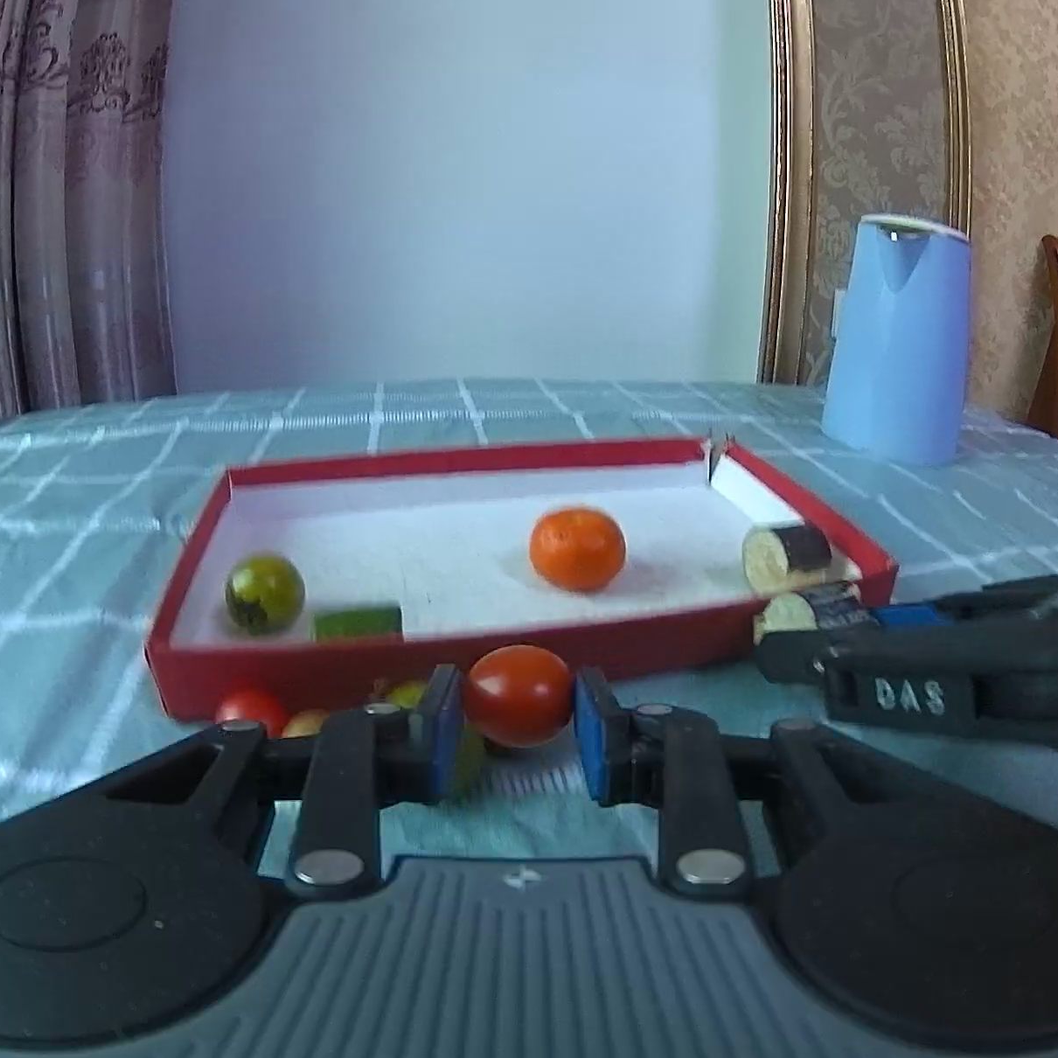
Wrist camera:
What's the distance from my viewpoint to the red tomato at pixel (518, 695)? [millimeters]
140 millimeters.
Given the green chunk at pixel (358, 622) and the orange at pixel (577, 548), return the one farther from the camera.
The orange.
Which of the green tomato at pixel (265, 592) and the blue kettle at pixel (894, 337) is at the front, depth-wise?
The green tomato.
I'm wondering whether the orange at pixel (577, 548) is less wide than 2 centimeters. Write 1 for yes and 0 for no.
0
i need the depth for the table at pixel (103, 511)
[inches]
14.6 inches.
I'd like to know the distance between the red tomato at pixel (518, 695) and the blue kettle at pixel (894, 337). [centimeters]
55.0 centimeters.
